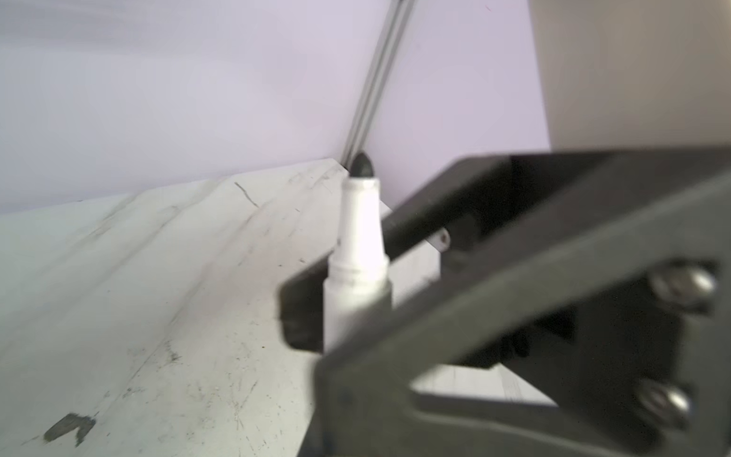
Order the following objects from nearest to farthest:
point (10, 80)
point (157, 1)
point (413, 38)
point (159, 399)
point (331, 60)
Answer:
1. point (159, 399)
2. point (10, 80)
3. point (157, 1)
4. point (331, 60)
5. point (413, 38)

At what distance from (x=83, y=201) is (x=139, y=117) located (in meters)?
0.129

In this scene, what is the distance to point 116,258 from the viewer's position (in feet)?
1.250

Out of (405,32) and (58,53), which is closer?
(58,53)

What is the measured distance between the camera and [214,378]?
325 mm

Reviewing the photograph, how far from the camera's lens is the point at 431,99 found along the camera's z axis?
66.3 centimetres

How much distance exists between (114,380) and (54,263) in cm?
15.8

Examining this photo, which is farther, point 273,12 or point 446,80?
point 446,80

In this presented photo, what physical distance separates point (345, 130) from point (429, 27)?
0.260 metres

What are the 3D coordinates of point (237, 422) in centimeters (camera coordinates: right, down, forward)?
(-12.6, 17.9, 30.4)

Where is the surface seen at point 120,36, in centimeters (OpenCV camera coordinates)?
(-27.7, -20.3, 36.3)

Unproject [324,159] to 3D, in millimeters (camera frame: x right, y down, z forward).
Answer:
(-98, -152, 759)

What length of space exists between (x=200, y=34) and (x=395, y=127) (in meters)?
0.417

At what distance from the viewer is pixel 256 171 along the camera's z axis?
621 mm

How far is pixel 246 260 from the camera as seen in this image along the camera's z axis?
0.455 meters

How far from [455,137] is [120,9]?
1.773 ft

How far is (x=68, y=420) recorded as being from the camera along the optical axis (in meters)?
0.259

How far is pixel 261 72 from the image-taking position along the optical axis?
51.7cm

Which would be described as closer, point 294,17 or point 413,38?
point 294,17

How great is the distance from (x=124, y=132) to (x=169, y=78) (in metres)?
0.090

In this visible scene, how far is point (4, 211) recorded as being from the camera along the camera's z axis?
0.367m

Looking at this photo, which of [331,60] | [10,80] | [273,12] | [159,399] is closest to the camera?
[159,399]

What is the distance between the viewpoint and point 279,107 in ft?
1.908
